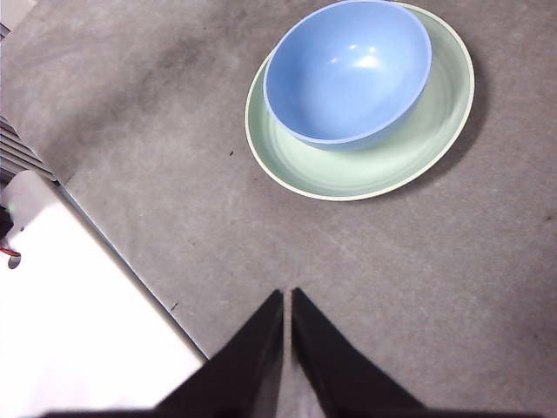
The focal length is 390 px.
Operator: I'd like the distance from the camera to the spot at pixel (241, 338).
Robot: The spot at pixel (241, 338) sits about 9.0 cm away.
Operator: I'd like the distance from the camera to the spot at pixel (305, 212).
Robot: The spot at pixel (305, 212) sits about 35.2 cm away.
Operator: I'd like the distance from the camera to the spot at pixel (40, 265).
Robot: The spot at pixel (40, 265) sits about 43.3 cm away.
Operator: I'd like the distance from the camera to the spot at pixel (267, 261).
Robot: The spot at pixel (267, 261) sits about 34.8 cm away.
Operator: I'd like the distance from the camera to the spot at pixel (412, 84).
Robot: The spot at pixel (412, 84) sits about 32.1 cm away.
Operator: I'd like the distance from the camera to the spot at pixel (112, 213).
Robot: The spot at pixel (112, 213) sits about 42.7 cm away.
